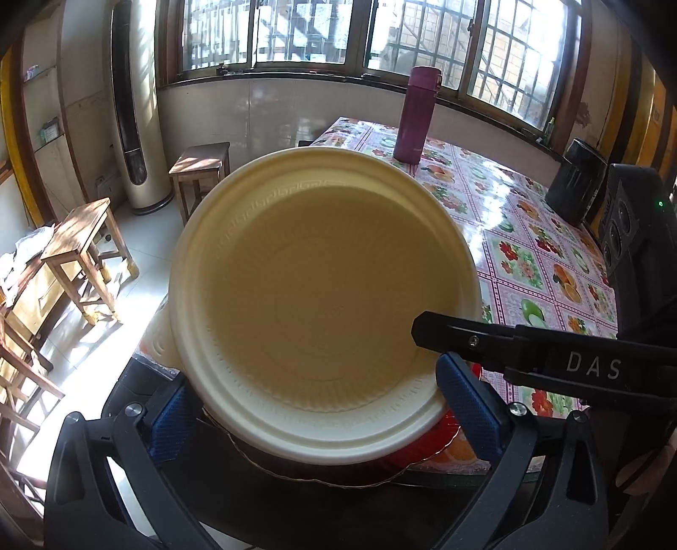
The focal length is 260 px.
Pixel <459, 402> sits 82 mm from the camera.
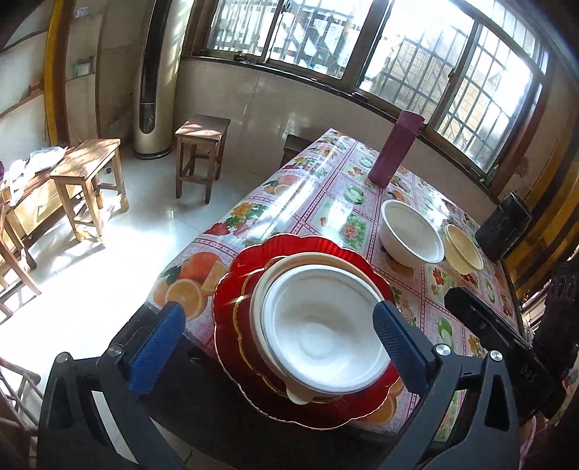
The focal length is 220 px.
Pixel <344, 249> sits 263 mm from the camera.
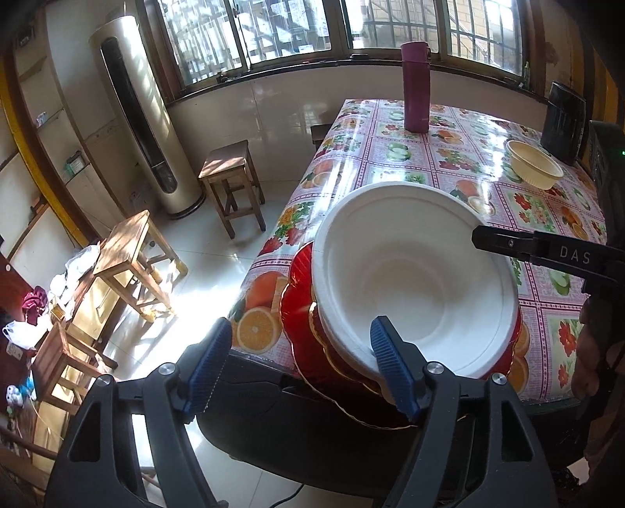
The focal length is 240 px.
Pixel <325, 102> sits 1256 mm from the camera.
